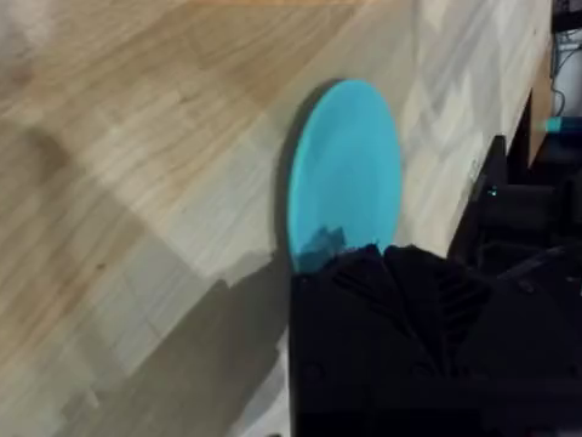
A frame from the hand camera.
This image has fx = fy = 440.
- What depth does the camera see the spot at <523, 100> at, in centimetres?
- 63.7 cm from the camera.
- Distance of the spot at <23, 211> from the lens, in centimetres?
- 10.2 cm from the camera.
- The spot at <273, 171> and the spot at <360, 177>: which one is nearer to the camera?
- That would be the spot at <273, 171>.
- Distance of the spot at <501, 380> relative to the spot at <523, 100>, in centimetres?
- 62.7 cm or so.
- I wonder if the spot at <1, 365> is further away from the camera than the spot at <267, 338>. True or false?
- False
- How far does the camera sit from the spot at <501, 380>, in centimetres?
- 11.4 cm from the camera.
